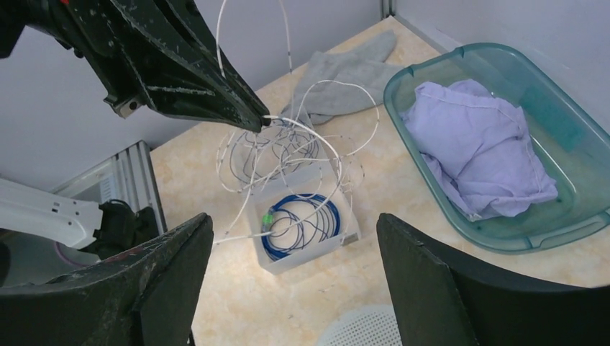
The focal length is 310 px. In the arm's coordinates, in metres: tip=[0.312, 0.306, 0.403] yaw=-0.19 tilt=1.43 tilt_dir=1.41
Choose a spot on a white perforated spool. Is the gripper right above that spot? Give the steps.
White perforated spool: pixel (365, 327)
Where the gripper would land: (352, 315)
Gap right in the picture ≈ 0.015 m
Gap up in the picture ≈ -0.016 m
Picture right, in the arm's axes = (cos(yaw), sin(yaw)) = (cos(-0.19), sin(-0.19)) = (0.982, -0.189)
Picture up, in the arm's axes = (-sin(yaw), cos(yaw)) = (0.189, 0.982)
Move = gap right × picture right + gap up × picture up = 0.015 × (0.982, -0.189) + (-0.016) × (0.189, 0.982) = (0.012, -0.019) m
Goal = tip + move = (0.312, 0.306) + (0.012, -0.019) = (0.324, 0.287) m
Length of the move = √(0.012² + (-0.019)²) = 0.022 m
Lined up (within 0.02 m)? 0.022 ≥ 0.02, so no
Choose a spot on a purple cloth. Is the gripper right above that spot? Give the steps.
Purple cloth: pixel (467, 127)
Where the gripper would land: (352, 315)
Gap right in the picture ≈ 0.203 m
Gap up in the picture ≈ 0.254 m
Picture right, in the arm's axes = (cos(yaw), sin(yaw)) = (cos(-0.19), sin(-0.19)) = (0.982, -0.189)
Picture up, in the arm's axes = (-sin(yaw), cos(yaw)) = (0.189, 0.982)
Move = gap right × picture right + gap up × picture up = 0.203 × (0.982, -0.189) + 0.254 × (0.189, 0.982) = (0.247, 0.211) m
Goal = tip + move = (0.312, 0.306) + (0.247, 0.211) = (0.559, 0.517) m
Length of the move = √(0.247² + 0.211²) = 0.325 m
Lined up (within 0.02 m)? 0.325 ≥ 0.02, so no
